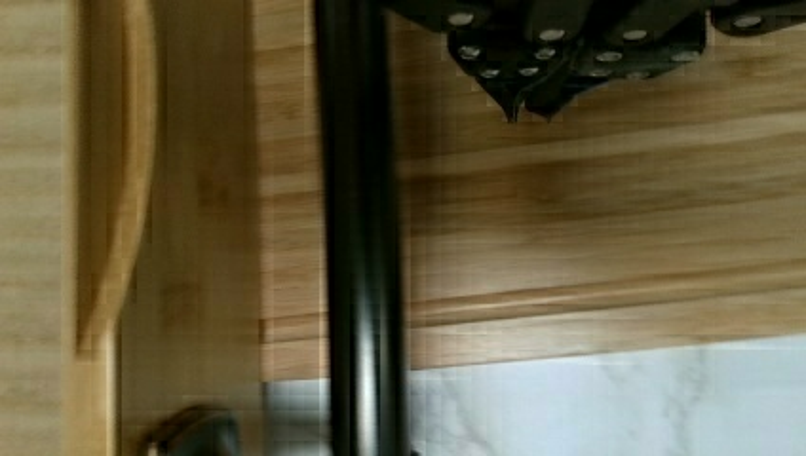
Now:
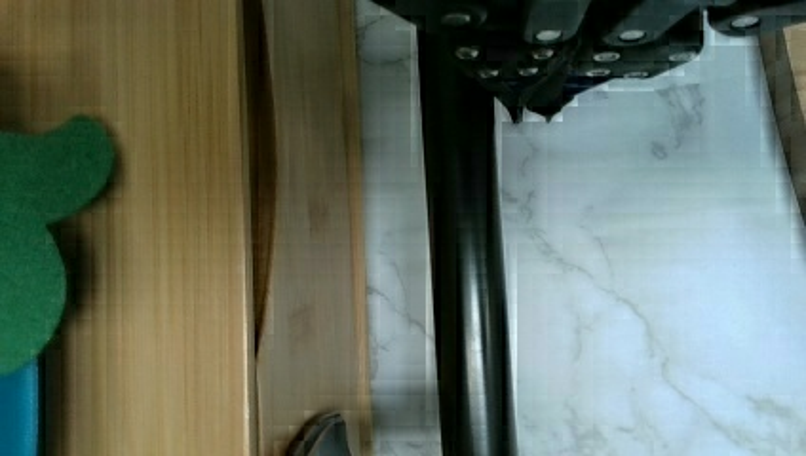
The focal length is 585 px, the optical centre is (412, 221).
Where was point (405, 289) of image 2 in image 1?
out of view
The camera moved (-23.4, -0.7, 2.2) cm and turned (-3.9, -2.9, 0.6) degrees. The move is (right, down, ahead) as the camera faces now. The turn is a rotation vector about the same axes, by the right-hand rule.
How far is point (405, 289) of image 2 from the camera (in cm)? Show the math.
In image 1: out of view, so can't triangulate
Depth ≈ 26.1 cm
